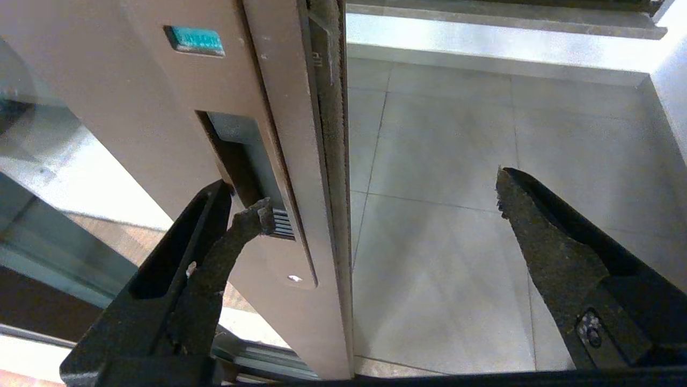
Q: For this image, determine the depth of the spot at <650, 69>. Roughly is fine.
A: Approximately 1.6 meters
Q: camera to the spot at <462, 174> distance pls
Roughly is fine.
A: Approximately 1.4 meters
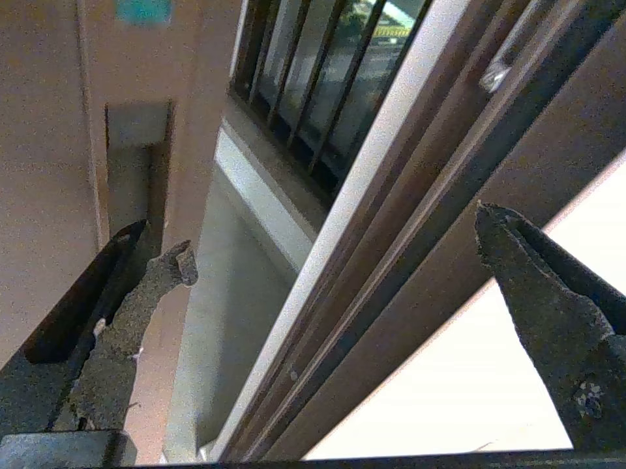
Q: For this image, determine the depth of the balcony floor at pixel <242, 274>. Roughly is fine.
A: Approximately 1.4 meters
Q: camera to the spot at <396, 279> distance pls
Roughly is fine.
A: Approximately 0.4 meters
